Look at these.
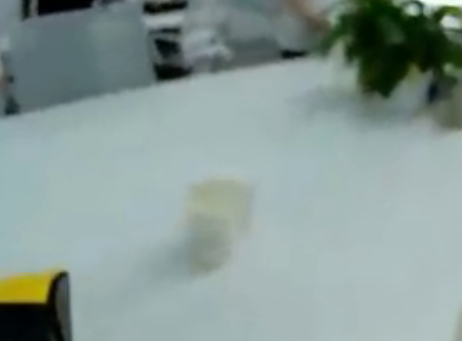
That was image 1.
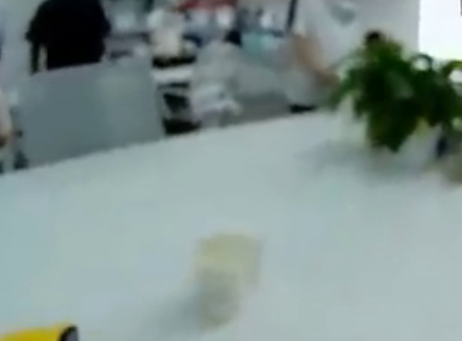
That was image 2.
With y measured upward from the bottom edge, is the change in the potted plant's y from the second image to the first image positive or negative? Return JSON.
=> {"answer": "positive"}
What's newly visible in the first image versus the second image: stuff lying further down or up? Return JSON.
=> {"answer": "down"}
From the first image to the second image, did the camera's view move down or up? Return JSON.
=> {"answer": "up"}
